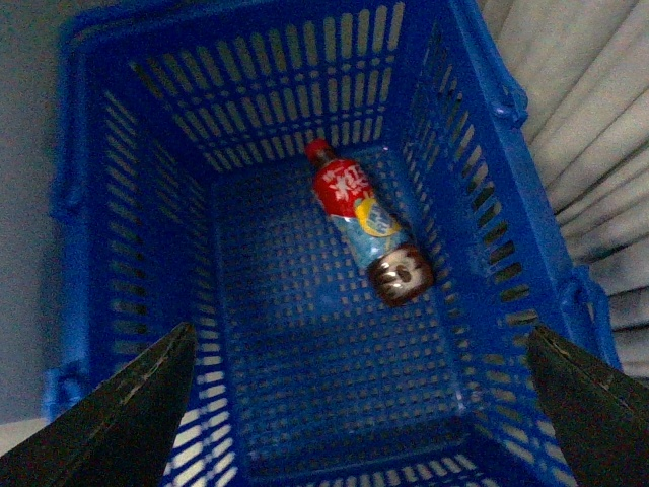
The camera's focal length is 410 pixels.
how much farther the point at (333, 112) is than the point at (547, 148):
0.10 m.
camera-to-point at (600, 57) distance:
0.27 m.
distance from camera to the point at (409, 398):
0.45 m.
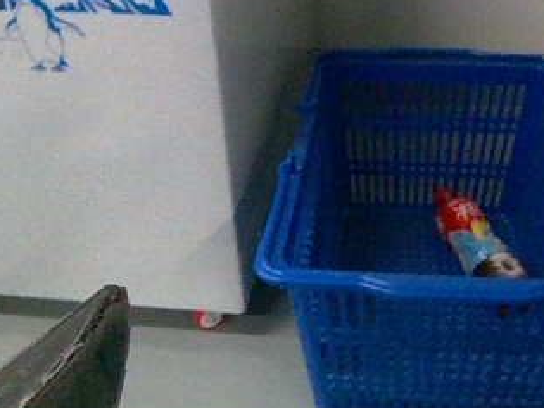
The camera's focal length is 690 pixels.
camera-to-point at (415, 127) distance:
0.96 m.
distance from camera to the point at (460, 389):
0.69 m.
